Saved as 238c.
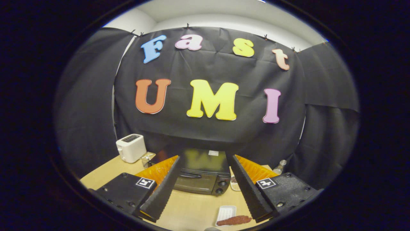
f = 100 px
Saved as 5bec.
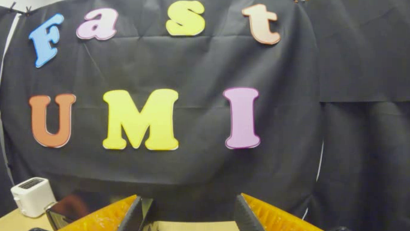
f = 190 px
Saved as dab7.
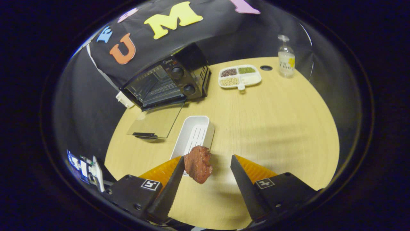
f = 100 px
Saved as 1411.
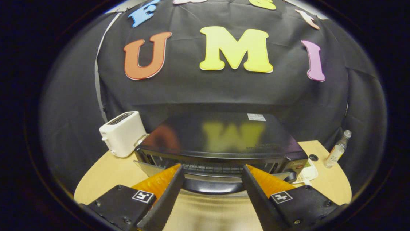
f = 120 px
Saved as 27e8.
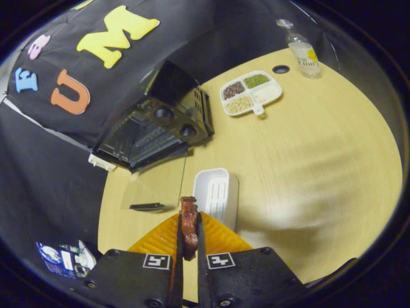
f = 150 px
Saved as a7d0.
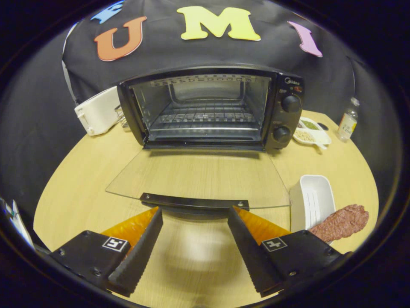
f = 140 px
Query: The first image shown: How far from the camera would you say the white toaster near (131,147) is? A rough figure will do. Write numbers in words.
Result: forty-nine centimetres
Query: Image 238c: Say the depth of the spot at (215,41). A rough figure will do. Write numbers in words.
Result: sixty-seven centimetres
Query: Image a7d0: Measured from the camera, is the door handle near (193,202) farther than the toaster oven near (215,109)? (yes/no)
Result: no
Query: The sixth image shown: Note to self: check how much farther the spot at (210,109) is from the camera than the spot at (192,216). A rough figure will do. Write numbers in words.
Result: twenty centimetres
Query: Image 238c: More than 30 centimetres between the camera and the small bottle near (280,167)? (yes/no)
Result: yes
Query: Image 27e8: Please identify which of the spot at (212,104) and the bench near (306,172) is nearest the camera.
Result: the bench near (306,172)
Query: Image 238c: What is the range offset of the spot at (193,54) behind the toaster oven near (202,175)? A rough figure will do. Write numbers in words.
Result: thirty-eight centimetres
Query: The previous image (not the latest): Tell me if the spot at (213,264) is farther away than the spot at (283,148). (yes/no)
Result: no
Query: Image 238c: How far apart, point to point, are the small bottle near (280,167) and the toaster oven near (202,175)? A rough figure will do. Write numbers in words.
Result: seventy-three centimetres
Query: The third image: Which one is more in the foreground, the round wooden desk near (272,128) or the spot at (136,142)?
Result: the round wooden desk near (272,128)
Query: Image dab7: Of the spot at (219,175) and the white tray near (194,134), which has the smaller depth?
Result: the spot at (219,175)
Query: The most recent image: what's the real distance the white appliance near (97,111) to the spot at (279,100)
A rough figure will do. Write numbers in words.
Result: fifty-six centimetres
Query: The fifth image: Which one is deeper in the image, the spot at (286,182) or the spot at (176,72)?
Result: the spot at (176,72)
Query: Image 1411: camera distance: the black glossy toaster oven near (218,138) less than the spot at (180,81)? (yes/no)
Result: yes
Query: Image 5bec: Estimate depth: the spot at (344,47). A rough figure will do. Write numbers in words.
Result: seventy-two centimetres
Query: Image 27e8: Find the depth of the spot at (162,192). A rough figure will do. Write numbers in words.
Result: forty centimetres
